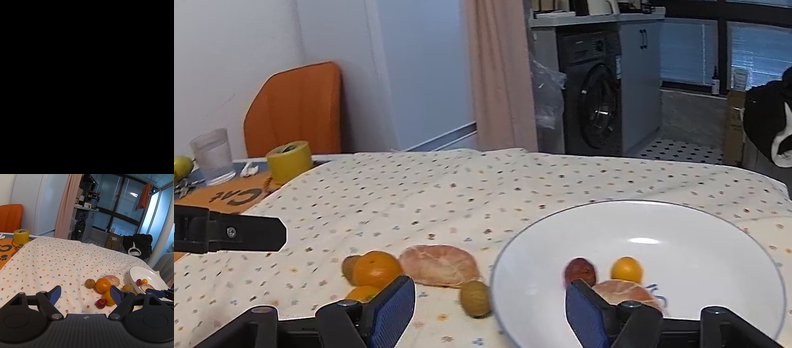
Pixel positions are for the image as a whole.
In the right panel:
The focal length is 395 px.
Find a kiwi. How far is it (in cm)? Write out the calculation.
Location: (476, 296)
Opposite edges: (472, 280), (477, 318)
Size in pixels = √((477 − 472)² + (318 − 280)²) = 38 px
Real size ≈ 2.8 cm
Distance from the camera = focal length × real size / size in pixels = 395 × 2.8 / 38 = 29.1 cm
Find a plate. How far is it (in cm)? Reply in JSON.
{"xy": [688, 222], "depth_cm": 30.2}
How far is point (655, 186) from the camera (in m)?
0.440
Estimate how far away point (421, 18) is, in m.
1.076
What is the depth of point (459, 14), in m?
1.177
